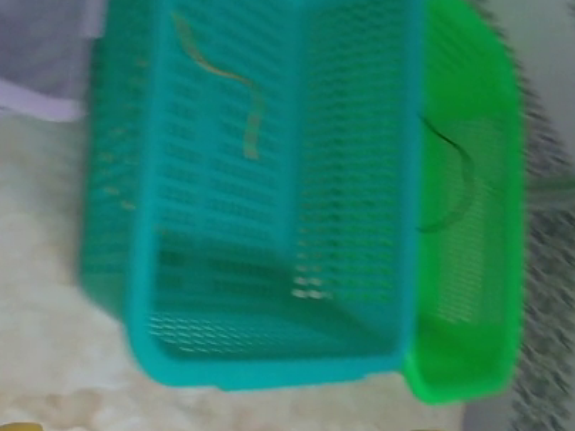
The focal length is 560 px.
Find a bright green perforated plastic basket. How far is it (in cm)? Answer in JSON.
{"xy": [463, 356], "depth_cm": 61.5}
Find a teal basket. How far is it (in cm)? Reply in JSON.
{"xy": [251, 235], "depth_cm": 44.6}
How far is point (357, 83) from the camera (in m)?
0.462
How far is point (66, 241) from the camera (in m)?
0.336
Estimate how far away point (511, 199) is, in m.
0.628
